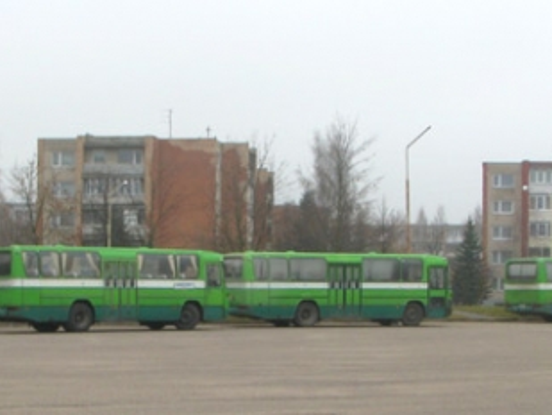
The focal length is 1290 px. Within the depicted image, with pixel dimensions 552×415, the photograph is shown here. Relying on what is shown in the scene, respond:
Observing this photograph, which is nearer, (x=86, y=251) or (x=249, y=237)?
(x=86, y=251)

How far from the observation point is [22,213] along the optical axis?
77.1m

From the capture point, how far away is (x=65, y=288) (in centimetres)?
3502

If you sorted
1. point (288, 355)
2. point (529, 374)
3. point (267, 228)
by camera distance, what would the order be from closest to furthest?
point (529, 374) → point (288, 355) → point (267, 228)

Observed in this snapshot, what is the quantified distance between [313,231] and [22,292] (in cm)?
2574

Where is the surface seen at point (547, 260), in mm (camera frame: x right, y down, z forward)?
(9746, 1899, 47442)

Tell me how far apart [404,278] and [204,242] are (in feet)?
94.0

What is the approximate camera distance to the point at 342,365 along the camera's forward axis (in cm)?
2138

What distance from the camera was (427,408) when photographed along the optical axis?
14669 mm

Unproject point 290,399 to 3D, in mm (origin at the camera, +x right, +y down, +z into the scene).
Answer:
(167, 2274, 15345)

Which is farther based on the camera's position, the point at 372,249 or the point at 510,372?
the point at 372,249

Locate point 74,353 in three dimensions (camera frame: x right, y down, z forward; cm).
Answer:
(-378, 274, 2402)

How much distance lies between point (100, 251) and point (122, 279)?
104 centimetres

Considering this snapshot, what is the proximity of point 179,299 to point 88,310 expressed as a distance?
3.10 meters

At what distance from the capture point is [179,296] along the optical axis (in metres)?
37.7

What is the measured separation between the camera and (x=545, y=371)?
20.8m

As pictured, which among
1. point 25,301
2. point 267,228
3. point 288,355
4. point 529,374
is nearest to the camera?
point 529,374

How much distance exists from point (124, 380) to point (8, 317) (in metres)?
17.3

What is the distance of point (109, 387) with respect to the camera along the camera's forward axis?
16.6 metres

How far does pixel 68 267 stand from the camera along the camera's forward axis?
116ft

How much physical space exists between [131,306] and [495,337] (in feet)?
33.5

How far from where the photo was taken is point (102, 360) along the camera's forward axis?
72.1 feet

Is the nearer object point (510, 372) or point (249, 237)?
point (510, 372)
